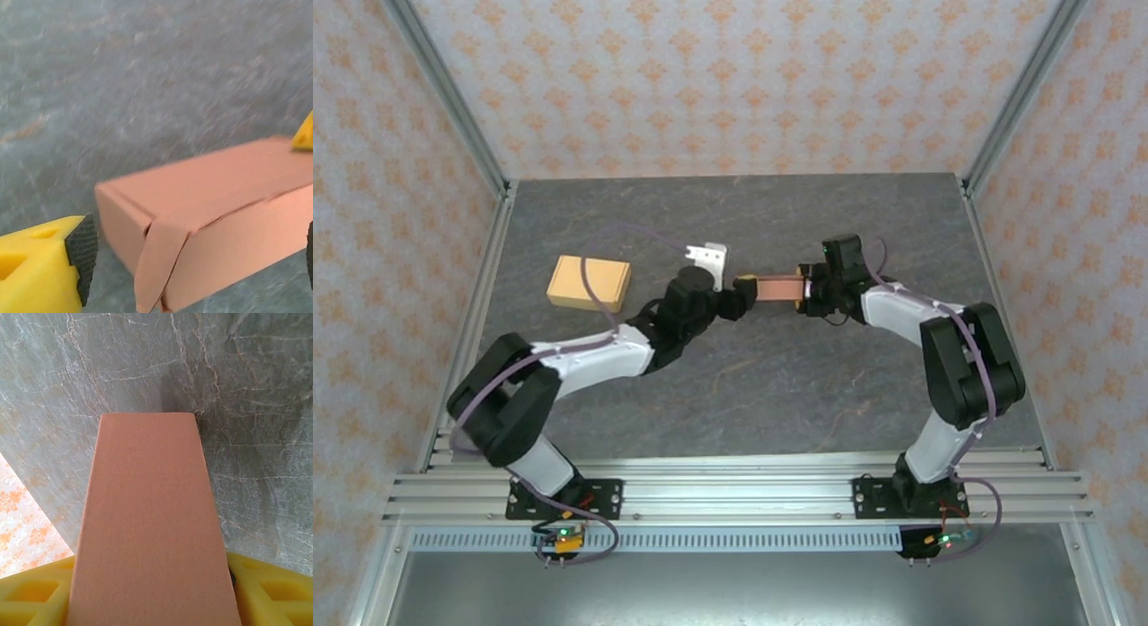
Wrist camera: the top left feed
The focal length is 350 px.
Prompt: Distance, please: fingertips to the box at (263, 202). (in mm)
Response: About 62 mm.

